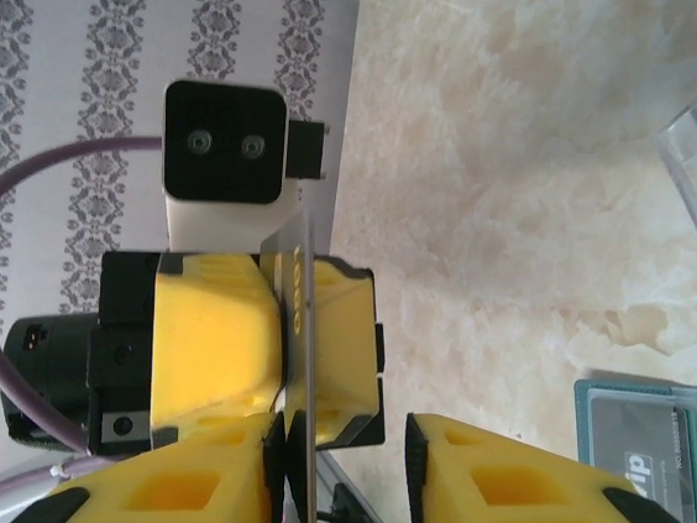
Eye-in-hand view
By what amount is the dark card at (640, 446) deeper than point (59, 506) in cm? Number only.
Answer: 21
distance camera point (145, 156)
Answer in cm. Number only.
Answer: 70
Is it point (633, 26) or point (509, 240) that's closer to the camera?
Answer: point (633, 26)
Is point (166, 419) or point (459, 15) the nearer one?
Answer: point (166, 419)
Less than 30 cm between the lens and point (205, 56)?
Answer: no
